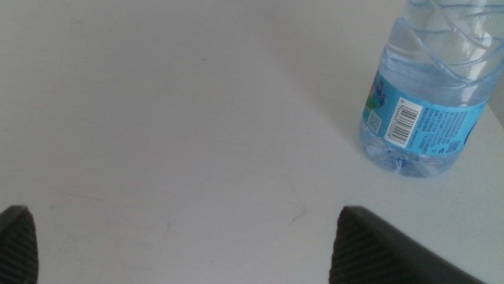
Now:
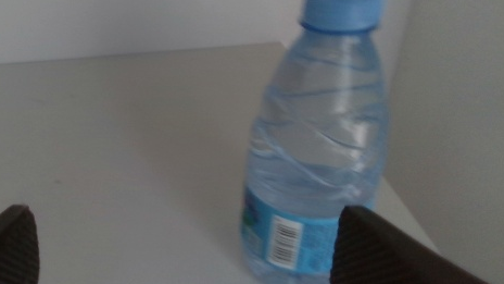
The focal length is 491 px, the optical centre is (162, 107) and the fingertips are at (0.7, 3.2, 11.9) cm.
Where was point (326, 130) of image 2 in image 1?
[461, 27]
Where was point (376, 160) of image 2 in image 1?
[496, 64]
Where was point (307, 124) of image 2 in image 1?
[446, 19]
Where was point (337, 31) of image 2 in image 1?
out of view
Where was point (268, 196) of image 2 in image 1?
[398, 80]
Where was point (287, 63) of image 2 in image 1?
out of view
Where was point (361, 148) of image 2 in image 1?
[487, 48]
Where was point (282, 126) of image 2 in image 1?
[423, 19]
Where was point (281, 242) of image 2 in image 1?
[401, 122]
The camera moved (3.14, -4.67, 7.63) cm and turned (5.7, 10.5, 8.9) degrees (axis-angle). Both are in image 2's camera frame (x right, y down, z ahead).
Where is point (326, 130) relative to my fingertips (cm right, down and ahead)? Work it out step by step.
Same point in image 1: (461, 27)
Lens distortion: small
Without the rotation = (461, 27) rotated by (-5.7, -10.5, -8.9) degrees = (336, 47)
Parallax in y = 47 - 130 = -83 px
Pixels from centre = 47 - 107 = -60 px
Depth = (focal length * move down - pixels from centre * move ahead) / parallax = (491 * (-4.67) - (-60) * 7.63) / (-83) = (-2292.97 - (-457.8)) / (-83) = -1835.17 / (-83) = 22.1 cm
Right of the camera = (x - centre x) * depth / focal length = (326 - 162) * 22.1 / 491 = 7.4 cm
Down from the camera = (y - centre y) * depth / focal length = (130 - 107) * 22.1 / 491 = 1.0 cm
From the fingertips = (right, down, depth) - fingertips = (7.4, 1.0, 22.1) - (0.7, 3.2, 11.9) = (6.7, -2.2, 10.2) cm
Is that point where the fingertips would close? no
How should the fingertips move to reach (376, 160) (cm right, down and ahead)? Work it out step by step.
Same point in image 1: (496, 64)
Lens distortion: small
Without the rotation = (496, 64) rotated by (-5.7, -10.5, -8.9) degrees = (370, 75)
Parallax in y = 75 - 160 = -85 px
Pixels from centre = 75 - 107 = -32 px
Depth = (focal length * move down - pixels from centre * move ahead) / parallax = (491 * (-4.67) - (-32) * 7.63) / (-85) = (-2292.97 - (-244.16)) / (-85) = -2048.81 / (-85) = 24.1 cm
Right of the camera = (x - centre x) * depth / focal length = (376 - 162) * 24.1 / 491 = 10.5 cm
Down from the camera = (y - centre y) * depth / focal length = (160 - 107) * 24.1 / 491 = 2.6 cm
From the fingertips = (right, down, depth) - fingertips = (10.5, 2.6, 24.1) - (0.7, 3.2, 11.9) = (9.8, -0.6, 12.2) cm
Is that point where the fingertips would close? no
